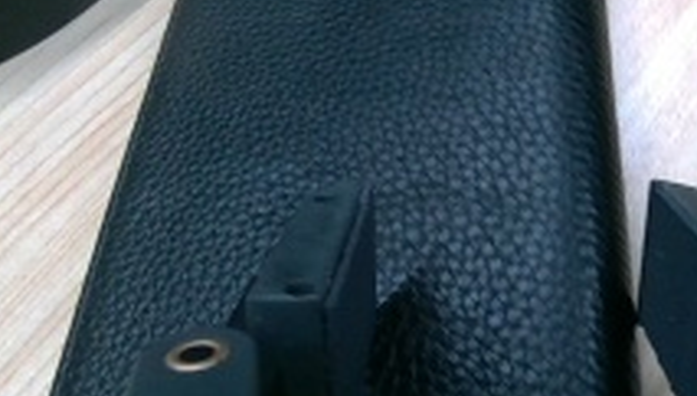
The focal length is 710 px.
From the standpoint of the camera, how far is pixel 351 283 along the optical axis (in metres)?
0.080

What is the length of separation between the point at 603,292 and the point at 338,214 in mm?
37

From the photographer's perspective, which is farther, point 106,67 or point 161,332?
point 106,67

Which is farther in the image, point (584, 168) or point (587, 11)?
point (587, 11)

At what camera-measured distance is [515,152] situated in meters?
0.105

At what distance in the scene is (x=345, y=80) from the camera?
0.429 feet

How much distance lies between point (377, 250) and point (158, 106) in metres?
0.068

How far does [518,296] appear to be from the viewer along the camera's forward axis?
9.3cm

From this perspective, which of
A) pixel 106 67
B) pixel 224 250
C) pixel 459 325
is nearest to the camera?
pixel 459 325

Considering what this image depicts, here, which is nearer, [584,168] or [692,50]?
[584,168]

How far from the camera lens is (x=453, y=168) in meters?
0.107

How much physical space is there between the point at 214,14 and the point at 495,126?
8.1 cm

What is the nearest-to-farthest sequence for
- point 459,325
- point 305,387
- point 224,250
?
point 305,387
point 459,325
point 224,250

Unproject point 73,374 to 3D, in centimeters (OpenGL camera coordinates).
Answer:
(-4.1, -2.7, -11.3)

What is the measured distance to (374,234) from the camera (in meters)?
0.096

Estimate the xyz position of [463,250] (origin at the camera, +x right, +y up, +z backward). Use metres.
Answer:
(0.016, -0.007, -0.099)

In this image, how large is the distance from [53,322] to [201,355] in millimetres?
97

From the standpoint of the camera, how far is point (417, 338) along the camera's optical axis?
0.095 meters

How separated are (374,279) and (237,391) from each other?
1.39 inches

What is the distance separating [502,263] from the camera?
0.096 meters

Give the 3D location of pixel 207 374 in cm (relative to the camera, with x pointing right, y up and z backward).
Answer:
(-1.2, -1.6, -6.5)

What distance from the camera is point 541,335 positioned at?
3.52 inches

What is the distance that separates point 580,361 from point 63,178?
0.434 ft
